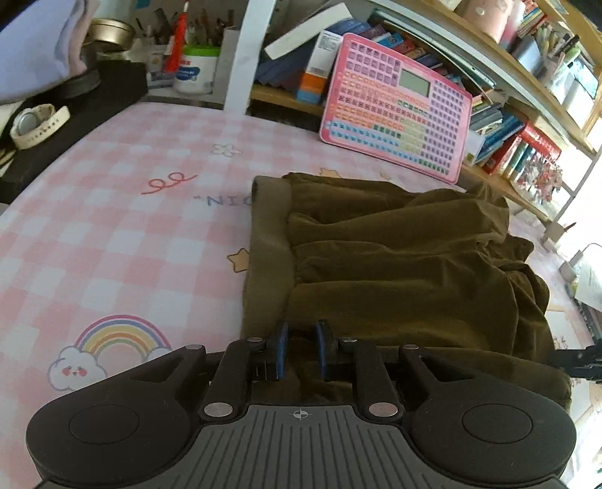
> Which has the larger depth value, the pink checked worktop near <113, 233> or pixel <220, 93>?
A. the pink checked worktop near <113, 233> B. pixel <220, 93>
B
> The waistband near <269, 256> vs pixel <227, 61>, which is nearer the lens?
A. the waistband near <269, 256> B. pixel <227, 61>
A
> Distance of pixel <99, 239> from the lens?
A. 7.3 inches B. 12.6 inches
A
